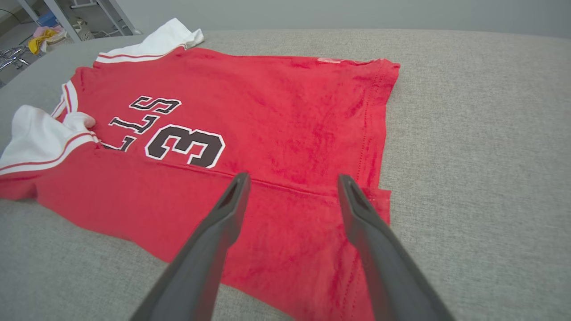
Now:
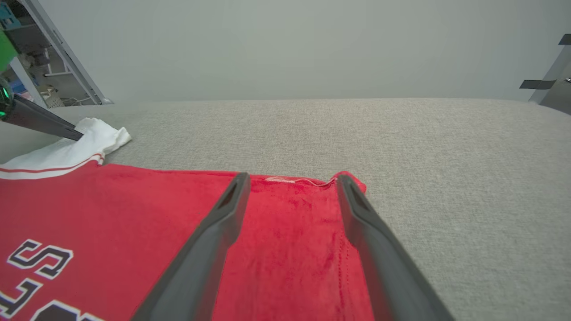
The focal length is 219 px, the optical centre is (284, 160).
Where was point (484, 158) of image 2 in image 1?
[521, 97]
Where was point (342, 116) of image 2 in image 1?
[379, 47]
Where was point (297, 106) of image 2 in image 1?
[331, 36]
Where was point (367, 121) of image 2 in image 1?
[405, 53]
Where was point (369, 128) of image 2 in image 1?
[406, 61]
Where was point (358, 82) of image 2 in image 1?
[401, 10]
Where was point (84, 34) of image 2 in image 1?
out of view
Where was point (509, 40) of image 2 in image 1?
out of view
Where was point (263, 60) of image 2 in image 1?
out of view
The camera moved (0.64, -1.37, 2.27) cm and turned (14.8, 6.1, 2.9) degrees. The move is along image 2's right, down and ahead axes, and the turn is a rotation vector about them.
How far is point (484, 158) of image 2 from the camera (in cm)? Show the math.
Same point in image 1: (521, 97)
Lens distortion: too large to triangulate
Estimated depth ≈ 20.4 cm
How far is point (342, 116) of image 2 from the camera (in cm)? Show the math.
Same point in image 1: (379, 47)
Lens distortion: small
Corrected for the turn = (379, 47) rotated by (-14.8, -6.1, -2.9) degrees = (342, 111)
Shift in y = 111 - 116 = -5 px, too small to triangulate
Estimated depth ≈ 28.7 cm
